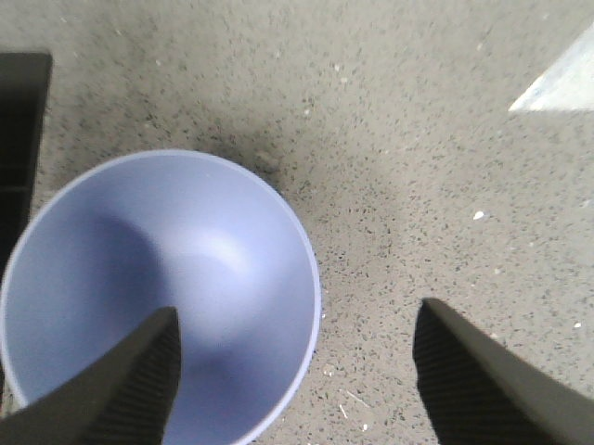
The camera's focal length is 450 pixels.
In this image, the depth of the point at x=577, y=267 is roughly 29 centimeters.
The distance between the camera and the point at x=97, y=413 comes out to 7 centimeters.
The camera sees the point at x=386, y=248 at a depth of 29 centimeters.
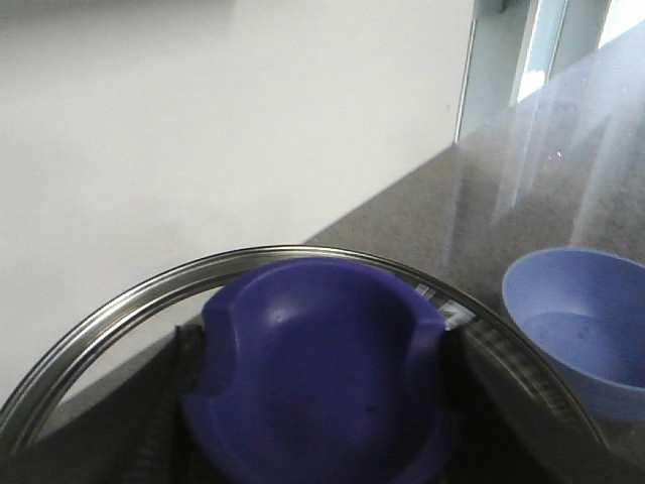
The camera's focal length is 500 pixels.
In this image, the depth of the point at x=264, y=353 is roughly 11 centimeters.
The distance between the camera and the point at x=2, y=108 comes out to 28 centimeters.
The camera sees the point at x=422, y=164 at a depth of 68 centimeters.
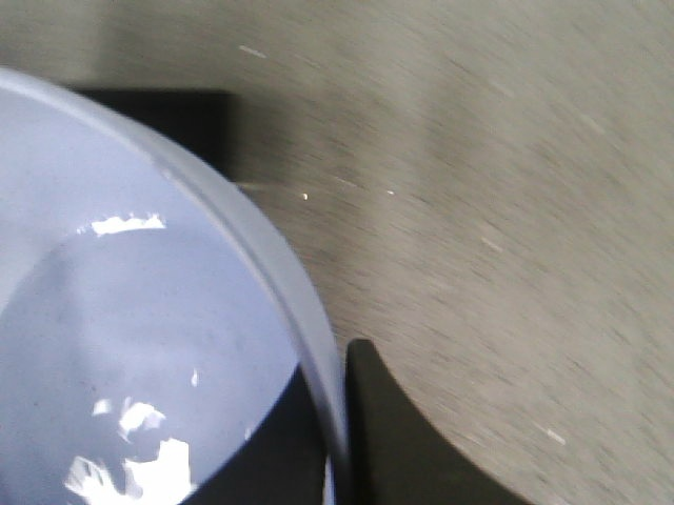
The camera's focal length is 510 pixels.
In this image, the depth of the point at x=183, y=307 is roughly 14 centimeters.
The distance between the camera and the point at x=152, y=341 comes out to 14 centimeters.
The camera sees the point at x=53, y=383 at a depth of 15 centimeters.
